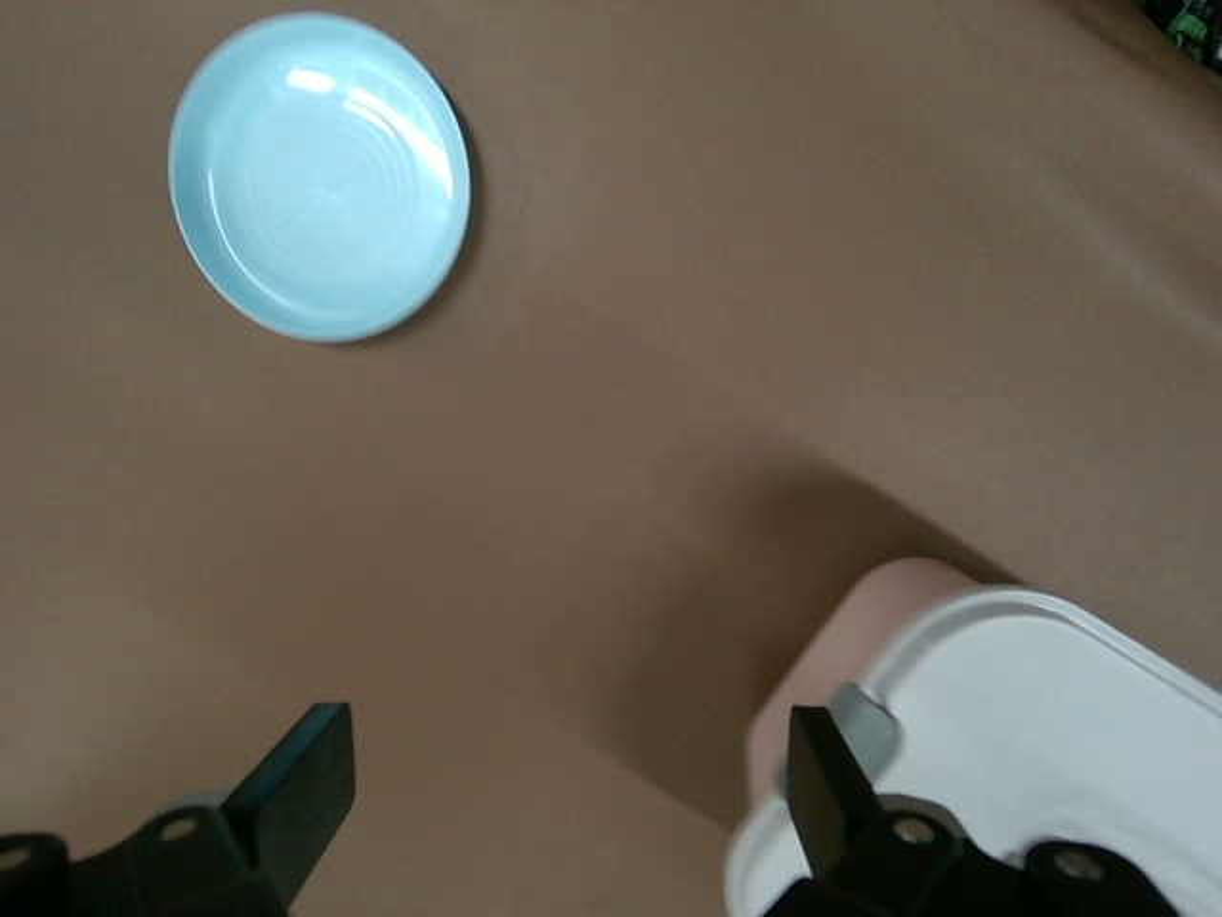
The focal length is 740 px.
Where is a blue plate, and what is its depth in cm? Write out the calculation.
Pixel: (319, 176)
Endpoints: (186, 244), (452, 111)
Size in pixels = sqrt((452 - 186)^2 + (244 - 111)^2) = 297 px
Physical size ≈ 18.6 cm
Distance = focal length * physical size / size in pixels = 740 * 18.6 / 297 = 46.3 cm
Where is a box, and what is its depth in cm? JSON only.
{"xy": [1032, 709], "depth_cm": 33.5}
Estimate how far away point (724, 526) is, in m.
0.486
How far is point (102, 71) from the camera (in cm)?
45.6
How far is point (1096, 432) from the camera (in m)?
0.461
